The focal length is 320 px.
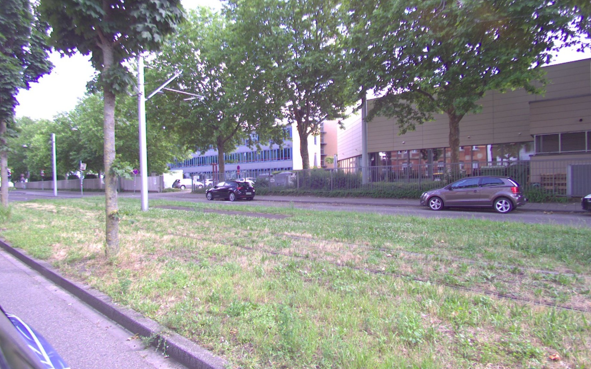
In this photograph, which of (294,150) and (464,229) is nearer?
(464,229)

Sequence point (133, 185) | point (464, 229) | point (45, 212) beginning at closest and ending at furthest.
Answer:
point (464, 229), point (45, 212), point (133, 185)

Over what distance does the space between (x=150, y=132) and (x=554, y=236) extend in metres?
39.3

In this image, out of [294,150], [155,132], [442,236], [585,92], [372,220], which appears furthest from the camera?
[294,150]

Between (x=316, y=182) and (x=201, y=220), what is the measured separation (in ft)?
46.7

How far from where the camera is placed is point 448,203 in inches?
536

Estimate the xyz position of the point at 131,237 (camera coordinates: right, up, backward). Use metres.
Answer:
(-4.14, -1.30, -8.16)

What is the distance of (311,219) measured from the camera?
34.5 ft

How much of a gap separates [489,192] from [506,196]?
606mm

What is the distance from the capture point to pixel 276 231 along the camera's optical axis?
27.1 ft

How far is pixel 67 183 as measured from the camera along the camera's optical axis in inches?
2380

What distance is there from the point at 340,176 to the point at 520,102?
12.9m

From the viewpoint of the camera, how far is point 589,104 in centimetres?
1634

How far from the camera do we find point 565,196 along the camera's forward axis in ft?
47.9

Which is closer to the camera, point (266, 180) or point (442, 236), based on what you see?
point (442, 236)

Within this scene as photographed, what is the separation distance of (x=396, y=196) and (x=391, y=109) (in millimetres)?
5185

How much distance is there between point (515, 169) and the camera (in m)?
18.7

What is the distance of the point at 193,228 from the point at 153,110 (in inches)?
985

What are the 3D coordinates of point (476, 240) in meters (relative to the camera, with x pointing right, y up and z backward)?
(3.58, -1.07, -6.42)

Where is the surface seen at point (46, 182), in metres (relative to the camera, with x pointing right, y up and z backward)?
(-54.31, 0.33, -70.39)

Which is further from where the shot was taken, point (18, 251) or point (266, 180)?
point (266, 180)

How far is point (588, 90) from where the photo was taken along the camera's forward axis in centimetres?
1960

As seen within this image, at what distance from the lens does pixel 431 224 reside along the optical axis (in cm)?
887
